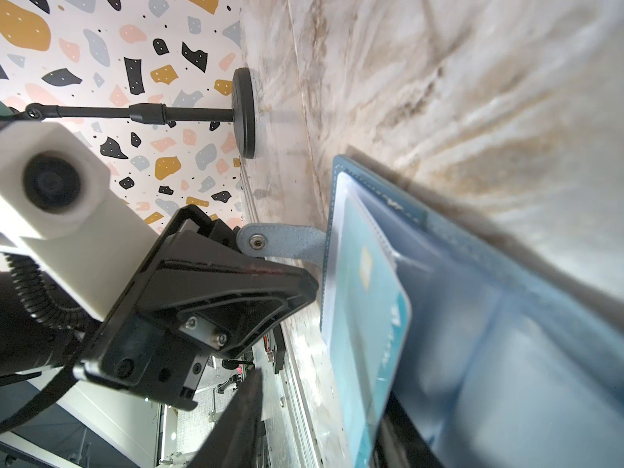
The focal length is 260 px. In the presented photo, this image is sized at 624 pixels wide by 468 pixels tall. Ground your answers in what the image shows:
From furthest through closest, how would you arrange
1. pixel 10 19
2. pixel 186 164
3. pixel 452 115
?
pixel 186 164, pixel 10 19, pixel 452 115

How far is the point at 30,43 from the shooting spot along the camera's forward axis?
383mm

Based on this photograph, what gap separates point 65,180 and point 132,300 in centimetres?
5.1

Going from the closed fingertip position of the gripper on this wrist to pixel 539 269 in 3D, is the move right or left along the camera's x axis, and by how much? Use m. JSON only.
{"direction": "right", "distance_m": 0.042}

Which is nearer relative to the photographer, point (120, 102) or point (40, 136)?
point (40, 136)

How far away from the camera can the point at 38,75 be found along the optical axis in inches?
16.00

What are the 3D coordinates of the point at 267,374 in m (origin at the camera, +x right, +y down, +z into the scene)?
(-0.080, 0.236, 0.473)

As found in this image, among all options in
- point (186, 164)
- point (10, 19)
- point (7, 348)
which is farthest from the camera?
point (186, 164)

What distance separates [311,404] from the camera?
21.8 centimetres

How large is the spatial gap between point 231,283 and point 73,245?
62 mm

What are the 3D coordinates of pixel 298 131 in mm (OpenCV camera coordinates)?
(-9, -64, 175)

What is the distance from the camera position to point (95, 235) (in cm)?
11.2

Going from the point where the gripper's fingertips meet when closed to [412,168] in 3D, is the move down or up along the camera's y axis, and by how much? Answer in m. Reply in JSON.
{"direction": "up", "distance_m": 0.068}

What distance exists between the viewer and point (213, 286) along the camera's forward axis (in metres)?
0.117

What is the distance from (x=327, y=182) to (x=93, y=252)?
0.110 metres

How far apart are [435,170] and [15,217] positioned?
0.133 m

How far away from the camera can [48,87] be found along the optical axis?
0.419 m

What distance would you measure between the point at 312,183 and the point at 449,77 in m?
0.104

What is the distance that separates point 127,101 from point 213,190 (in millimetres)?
218

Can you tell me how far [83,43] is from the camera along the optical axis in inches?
15.71

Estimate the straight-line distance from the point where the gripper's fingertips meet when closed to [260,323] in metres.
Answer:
0.052

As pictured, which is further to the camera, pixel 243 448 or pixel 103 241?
pixel 103 241

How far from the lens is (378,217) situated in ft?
0.278

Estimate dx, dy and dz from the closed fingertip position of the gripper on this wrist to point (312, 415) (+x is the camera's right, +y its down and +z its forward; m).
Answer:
(-0.001, 0.091, 0.123)

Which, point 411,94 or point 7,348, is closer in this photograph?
point 411,94

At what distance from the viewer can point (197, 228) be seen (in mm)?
172

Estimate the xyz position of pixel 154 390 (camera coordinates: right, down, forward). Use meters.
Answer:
(-0.081, 0.074, 0.135)
